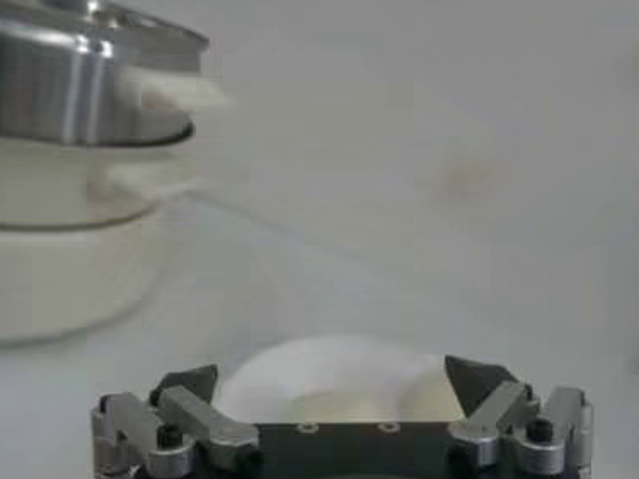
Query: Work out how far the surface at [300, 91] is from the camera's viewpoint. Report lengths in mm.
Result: 676 millimetres
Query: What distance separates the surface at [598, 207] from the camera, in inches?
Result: 25.7 inches
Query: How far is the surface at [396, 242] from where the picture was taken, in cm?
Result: 70.4 centimetres
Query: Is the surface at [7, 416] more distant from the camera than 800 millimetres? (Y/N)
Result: N
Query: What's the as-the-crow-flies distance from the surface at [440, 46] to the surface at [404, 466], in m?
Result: 0.573 metres
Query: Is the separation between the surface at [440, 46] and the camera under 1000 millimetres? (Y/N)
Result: Y
